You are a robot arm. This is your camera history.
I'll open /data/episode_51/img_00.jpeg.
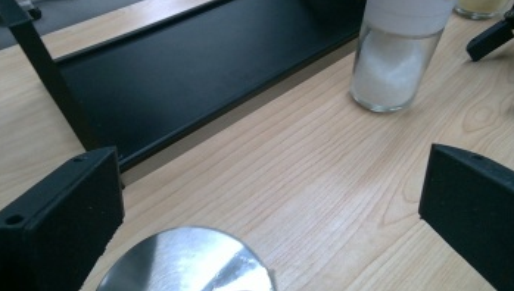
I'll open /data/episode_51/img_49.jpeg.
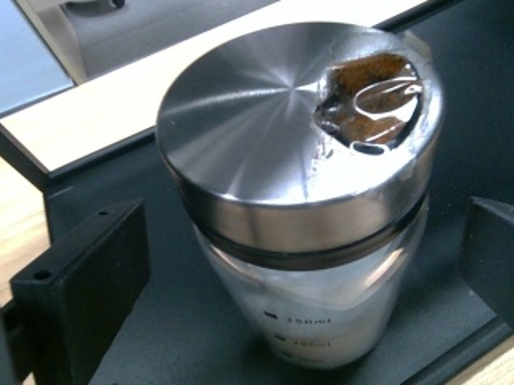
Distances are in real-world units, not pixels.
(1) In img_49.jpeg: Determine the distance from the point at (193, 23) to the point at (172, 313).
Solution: Around 192.3cm.
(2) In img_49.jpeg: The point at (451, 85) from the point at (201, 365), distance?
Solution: Around 23.5cm.
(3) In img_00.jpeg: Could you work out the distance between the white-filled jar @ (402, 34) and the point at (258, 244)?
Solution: Around 16.6cm.
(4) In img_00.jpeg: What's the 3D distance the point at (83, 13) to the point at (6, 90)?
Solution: Around 209.5cm.
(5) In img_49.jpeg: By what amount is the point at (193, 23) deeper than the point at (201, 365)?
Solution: Around 166.2cm.
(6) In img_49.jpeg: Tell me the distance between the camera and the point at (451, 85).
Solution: Around 23.6cm.
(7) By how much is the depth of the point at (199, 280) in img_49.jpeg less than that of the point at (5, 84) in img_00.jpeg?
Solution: 14.3cm.
